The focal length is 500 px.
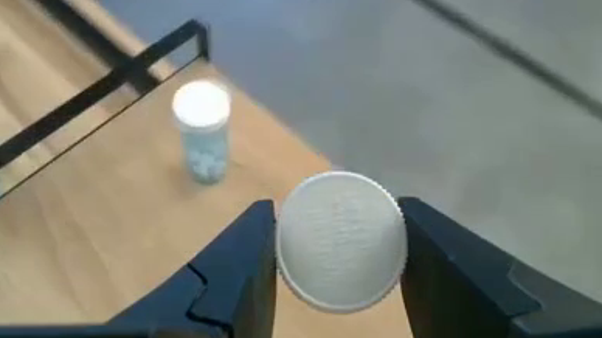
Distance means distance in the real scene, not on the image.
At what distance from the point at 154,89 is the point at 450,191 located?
1.26 m

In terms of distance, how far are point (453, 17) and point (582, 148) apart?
0.63 meters

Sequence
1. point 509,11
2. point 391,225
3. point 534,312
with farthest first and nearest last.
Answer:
1. point 509,11
2. point 391,225
3. point 534,312

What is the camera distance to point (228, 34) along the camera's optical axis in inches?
65.62

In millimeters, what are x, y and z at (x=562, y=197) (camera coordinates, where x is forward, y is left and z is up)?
(1494, -768, -83)

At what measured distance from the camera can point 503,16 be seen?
1.85 metres

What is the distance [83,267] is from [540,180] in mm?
1507

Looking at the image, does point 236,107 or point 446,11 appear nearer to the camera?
point 236,107

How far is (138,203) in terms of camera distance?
269 mm

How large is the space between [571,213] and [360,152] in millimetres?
632

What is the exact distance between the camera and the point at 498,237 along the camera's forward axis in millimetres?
1408

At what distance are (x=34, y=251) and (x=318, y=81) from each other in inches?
55.49

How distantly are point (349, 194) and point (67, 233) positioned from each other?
0.21 m

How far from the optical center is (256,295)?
0.08 m

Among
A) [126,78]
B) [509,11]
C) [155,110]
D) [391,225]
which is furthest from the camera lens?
[509,11]

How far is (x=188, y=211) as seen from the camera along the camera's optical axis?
0.27 metres

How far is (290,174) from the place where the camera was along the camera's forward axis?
288mm

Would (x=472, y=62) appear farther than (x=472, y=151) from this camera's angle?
Yes

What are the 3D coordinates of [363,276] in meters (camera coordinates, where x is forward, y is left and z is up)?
(0.094, -0.012, -0.020)

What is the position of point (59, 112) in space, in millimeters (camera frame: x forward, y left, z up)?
(252, 123, 29)

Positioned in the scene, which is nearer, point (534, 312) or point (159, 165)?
point (534, 312)

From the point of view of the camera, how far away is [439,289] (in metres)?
0.08

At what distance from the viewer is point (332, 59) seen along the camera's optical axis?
1.66 metres
